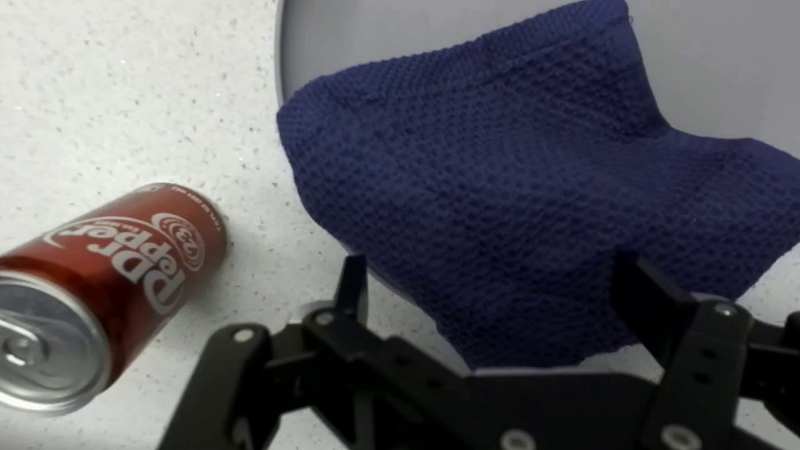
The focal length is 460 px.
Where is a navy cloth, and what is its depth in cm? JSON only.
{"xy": [492, 161], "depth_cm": 18.2}
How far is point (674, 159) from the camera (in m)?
0.20
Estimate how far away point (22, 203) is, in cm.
23.7
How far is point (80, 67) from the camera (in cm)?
21.5
